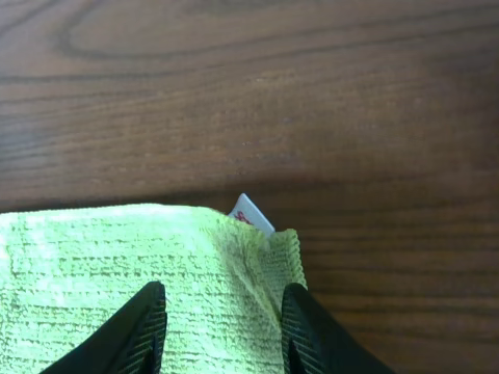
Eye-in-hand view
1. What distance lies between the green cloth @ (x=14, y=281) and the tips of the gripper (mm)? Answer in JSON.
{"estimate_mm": 132}
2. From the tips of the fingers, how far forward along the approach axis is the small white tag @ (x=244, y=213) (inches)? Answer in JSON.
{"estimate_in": 2.2}
